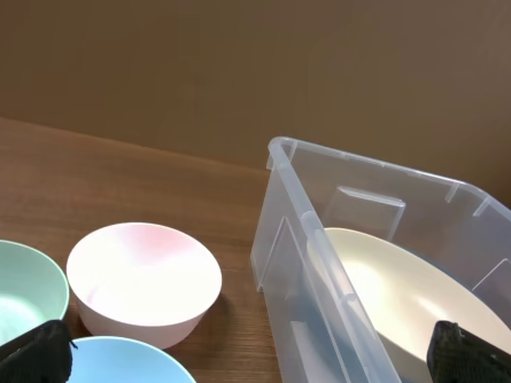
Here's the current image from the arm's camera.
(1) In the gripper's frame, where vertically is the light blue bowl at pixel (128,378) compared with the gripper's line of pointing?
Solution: Offset is 13.2 cm down.
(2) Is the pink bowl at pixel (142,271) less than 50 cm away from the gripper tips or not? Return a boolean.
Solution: true
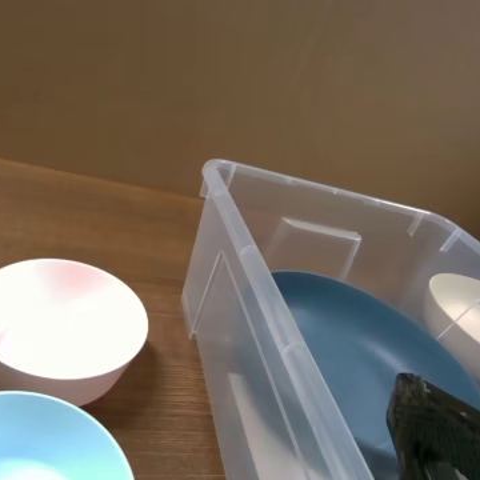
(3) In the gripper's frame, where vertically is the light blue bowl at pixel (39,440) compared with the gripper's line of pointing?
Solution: Offset is 13.3 cm down.
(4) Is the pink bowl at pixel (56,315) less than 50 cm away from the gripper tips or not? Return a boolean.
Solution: true
